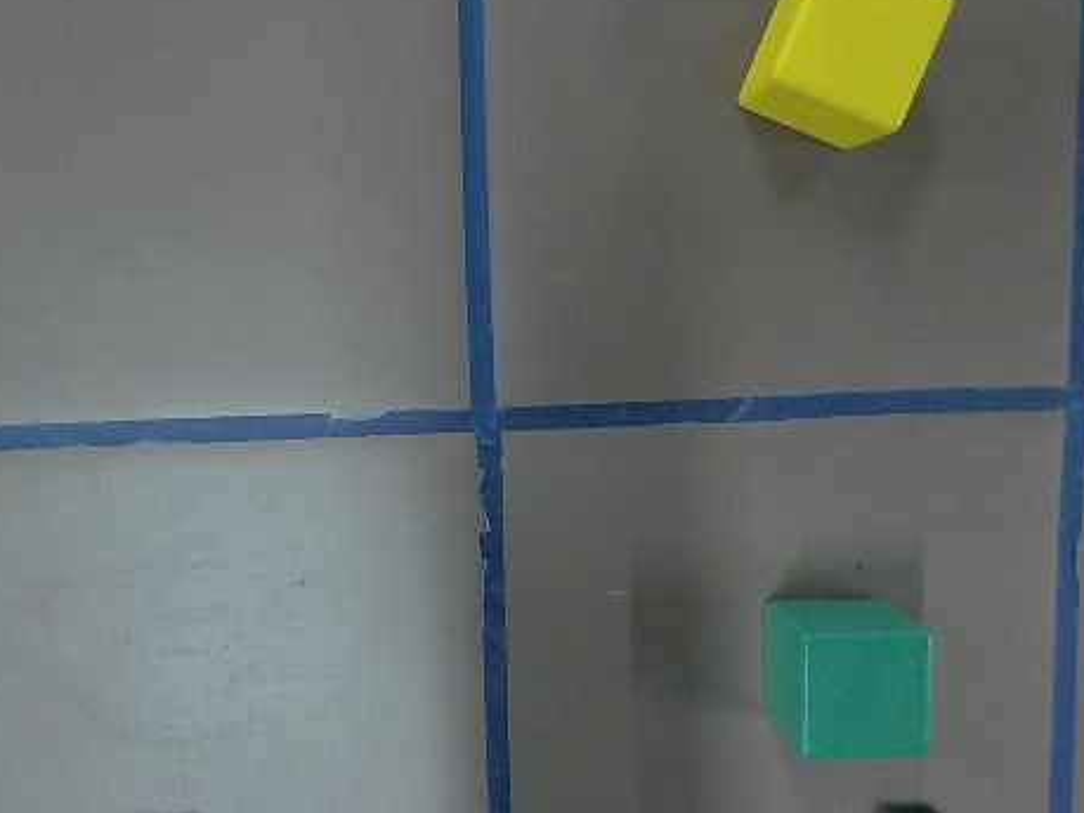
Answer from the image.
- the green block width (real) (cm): 6.4
